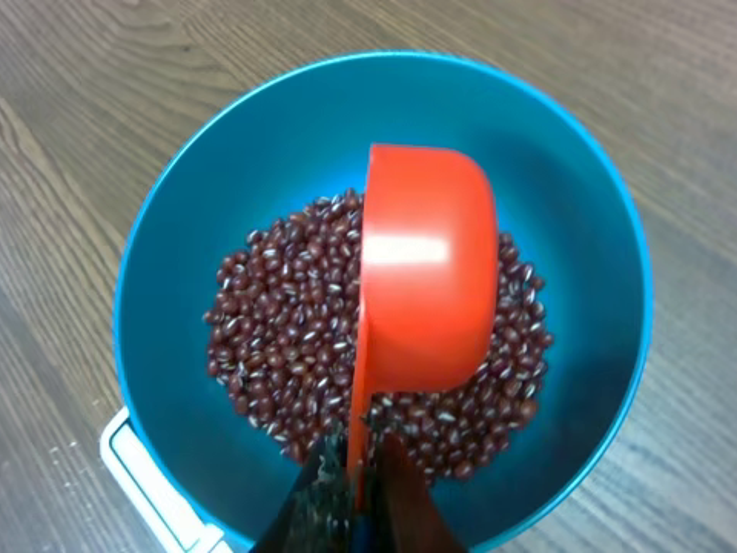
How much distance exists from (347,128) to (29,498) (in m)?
0.244

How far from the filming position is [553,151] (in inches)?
6.63

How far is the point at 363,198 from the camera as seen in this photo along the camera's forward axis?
0.736 ft

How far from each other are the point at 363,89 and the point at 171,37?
0.227 m

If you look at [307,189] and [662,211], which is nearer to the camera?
[307,189]

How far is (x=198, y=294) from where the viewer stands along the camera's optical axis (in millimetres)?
197

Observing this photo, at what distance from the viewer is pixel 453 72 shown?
17.6 centimetres

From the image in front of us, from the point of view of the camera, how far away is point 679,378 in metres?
0.223

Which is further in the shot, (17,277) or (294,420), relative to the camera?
(17,277)

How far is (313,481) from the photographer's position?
7.2 centimetres

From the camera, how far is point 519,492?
0.146m

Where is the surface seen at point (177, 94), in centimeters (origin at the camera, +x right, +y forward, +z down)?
(-12.6, 32.7, -12.0)

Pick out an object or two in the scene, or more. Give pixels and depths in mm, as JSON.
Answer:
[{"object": "beans", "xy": [275, 321], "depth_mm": 201}, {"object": "scoop", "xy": [421, 277], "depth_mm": 101}]

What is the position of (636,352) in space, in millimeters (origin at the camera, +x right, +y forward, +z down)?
(71, 132, 20)

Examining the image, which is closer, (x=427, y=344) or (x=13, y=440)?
(x=427, y=344)

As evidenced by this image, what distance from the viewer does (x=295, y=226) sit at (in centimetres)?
21.6

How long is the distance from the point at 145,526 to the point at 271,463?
0.361 feet

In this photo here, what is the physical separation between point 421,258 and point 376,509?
4.8 cm
